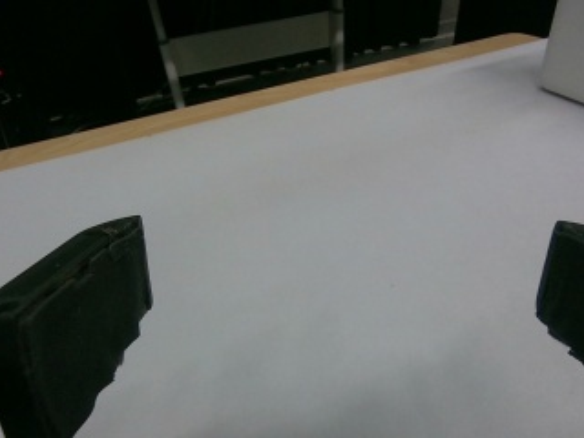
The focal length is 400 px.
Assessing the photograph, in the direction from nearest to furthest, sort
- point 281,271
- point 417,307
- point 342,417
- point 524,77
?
point 342,417
point 417,307
point 281,271
point 524,77

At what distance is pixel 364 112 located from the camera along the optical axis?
39.2 centimetres

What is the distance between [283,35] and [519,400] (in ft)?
5.829

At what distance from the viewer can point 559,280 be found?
8.1cm

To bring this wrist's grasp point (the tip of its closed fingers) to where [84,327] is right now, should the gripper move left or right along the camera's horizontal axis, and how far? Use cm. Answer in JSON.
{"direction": "left", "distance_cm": 4.9}

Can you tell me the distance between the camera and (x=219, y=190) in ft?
0.995

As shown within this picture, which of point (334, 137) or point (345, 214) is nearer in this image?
point (345, 214)

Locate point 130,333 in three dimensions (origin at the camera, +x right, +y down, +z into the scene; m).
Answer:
(-0.033, 0.023, 0.082)

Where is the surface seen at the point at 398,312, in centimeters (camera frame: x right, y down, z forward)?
(5.5, 4.9, 20.3)

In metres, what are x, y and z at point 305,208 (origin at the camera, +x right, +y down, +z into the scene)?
(0.010, -0.007, 0.278)

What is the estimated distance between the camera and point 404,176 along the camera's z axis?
30.0 cm

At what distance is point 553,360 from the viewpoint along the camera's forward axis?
176mm

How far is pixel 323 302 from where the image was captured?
0.213 metres

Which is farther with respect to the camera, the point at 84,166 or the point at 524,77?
the point at 524,77

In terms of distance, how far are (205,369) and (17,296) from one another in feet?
0.463

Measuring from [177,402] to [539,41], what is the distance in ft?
2.062

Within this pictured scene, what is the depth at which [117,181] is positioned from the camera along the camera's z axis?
0.324m

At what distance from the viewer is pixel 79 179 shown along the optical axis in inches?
13.01

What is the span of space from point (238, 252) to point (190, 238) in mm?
37

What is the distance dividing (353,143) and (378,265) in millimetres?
148

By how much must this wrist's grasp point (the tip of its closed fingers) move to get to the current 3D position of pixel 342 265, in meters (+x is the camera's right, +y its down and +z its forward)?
(0.016, 0.020, 0.121)

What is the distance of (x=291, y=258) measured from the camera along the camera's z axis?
24.2cm

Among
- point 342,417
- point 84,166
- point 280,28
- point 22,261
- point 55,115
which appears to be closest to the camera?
point 342,417

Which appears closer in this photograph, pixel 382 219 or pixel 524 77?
pixel 382 219

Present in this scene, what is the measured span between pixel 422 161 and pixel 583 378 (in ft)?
0.616

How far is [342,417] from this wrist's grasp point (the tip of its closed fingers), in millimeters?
92

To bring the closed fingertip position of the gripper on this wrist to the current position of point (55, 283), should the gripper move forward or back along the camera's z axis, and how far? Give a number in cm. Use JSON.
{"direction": "back", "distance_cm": 4.9}
